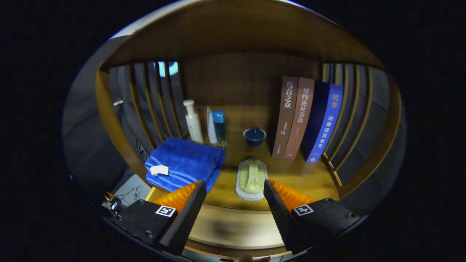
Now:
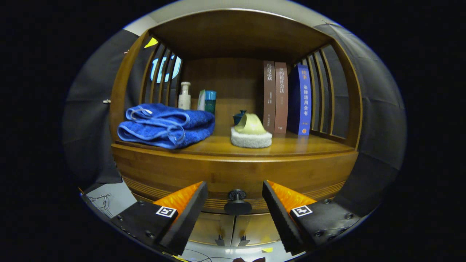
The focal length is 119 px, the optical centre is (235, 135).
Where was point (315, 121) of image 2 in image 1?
[331, 146]
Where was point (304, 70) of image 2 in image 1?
[337, 93]
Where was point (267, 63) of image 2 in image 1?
[287, 80]
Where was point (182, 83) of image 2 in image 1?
[185, 104]
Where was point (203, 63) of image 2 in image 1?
[205, 63]
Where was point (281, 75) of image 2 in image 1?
[304, 100]
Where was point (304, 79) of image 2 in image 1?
[332, 108]
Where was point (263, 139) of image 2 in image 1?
[258, 197]
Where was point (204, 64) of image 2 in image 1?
[207, 64]
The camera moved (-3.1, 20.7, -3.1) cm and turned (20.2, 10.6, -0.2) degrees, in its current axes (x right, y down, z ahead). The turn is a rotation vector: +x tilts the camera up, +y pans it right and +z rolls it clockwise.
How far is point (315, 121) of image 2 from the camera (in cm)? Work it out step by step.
In image 1: (331, 146)
Lens distortion: too large to triangulate
Depth ≈ 33.5 cm
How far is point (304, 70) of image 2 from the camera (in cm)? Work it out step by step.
In image 1: (337, 93)
Lens distortion: too large to triangulate
Depth ≈ 27.6 cm
